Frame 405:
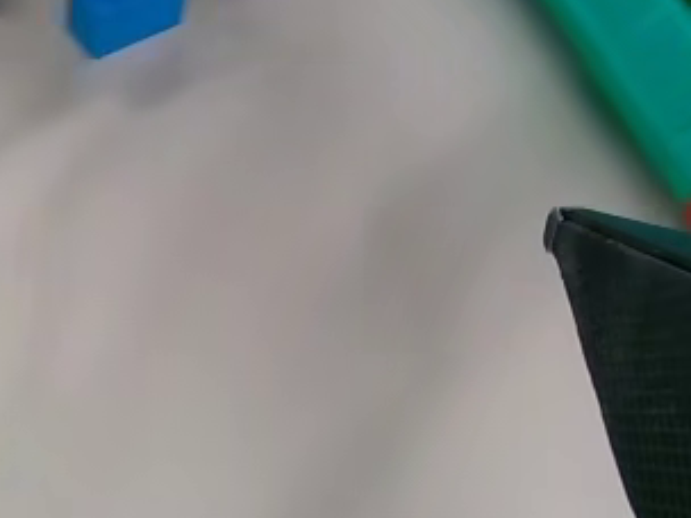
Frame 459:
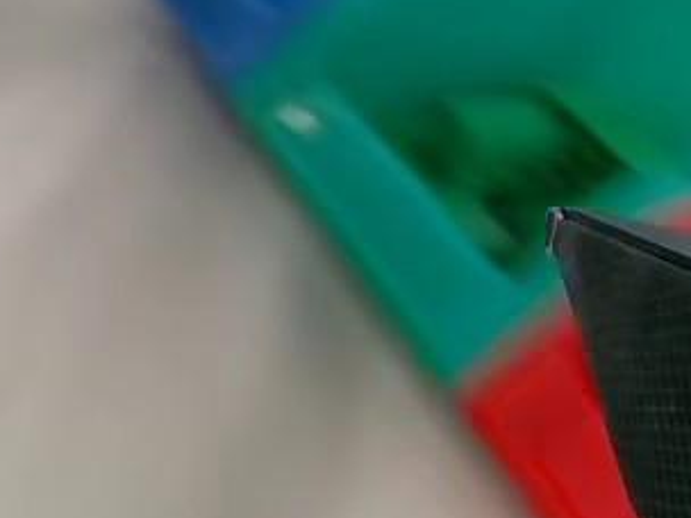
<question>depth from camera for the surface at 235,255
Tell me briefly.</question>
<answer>Around 26.9 centimetres.</answer>
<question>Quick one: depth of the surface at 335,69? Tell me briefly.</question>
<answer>The depth is 28.6 centimetres.</answer>
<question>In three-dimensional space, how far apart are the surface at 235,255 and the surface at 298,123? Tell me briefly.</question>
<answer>I get 4.9 centimetres.</answer>
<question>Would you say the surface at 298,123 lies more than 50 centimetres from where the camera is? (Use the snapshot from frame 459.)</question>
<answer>no</answer>
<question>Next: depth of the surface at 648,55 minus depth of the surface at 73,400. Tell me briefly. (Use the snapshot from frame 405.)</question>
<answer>6.1 centimetres, approximately.</answer>
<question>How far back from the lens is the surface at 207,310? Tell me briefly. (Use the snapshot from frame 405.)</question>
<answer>I'd say 22.1 centimetres.</answer>
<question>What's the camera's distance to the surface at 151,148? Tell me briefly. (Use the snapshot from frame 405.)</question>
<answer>About 24.5 centimetres.</answer>
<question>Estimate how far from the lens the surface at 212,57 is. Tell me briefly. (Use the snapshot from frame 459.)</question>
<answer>That's 30.3 centimetres.</answer>
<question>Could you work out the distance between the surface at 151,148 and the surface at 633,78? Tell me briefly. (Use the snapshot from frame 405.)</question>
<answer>About 13.8 centimetres apart.</answer>
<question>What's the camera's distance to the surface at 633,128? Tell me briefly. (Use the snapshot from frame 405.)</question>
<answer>Maybe 27.0 centimetres.</answer>
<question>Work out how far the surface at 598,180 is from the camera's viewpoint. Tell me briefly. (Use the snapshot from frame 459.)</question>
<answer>Its depth is about 31.6 centimetres.</answer>
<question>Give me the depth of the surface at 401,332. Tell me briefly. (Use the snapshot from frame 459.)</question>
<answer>Somewhere near 26.1 centimetres.</answer>
